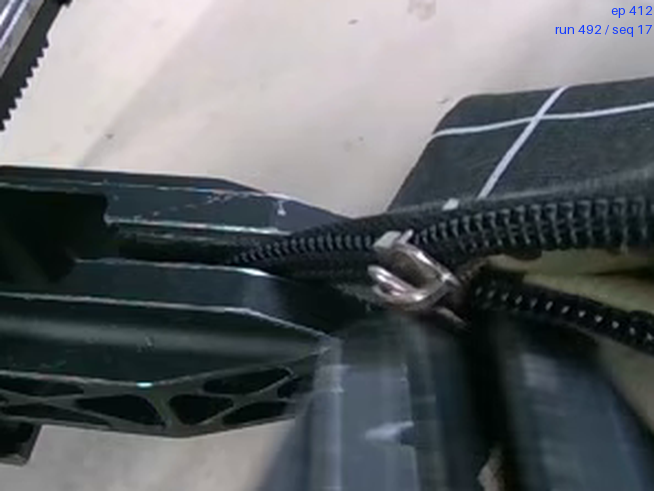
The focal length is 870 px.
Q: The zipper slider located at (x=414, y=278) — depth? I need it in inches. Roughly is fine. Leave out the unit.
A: 3
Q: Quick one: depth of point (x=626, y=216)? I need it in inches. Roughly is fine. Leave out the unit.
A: 3
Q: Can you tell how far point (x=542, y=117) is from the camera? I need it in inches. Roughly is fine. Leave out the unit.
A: 5
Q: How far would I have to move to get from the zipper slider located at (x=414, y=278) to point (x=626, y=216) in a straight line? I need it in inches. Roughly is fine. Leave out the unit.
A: 1
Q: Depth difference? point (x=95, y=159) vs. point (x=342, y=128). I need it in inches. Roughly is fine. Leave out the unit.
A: 2
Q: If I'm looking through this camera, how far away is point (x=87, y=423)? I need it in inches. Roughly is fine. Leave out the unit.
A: 5
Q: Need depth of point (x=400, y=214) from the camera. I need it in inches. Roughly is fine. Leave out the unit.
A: 4
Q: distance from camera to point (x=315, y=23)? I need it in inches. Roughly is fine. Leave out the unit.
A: 10
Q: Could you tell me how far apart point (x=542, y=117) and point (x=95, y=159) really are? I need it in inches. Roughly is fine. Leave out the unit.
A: 7
